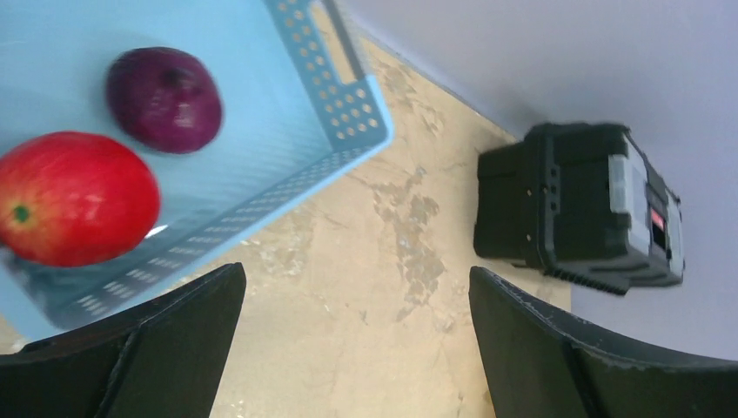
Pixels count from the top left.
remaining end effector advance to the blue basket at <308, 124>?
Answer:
9.7 in
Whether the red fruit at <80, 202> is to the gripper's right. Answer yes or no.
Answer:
No
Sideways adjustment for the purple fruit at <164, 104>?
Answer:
Left 5.2 in
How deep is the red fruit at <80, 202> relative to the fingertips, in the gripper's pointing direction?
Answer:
2.0 in
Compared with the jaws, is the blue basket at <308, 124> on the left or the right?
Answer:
Left
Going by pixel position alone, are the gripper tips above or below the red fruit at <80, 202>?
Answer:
Below
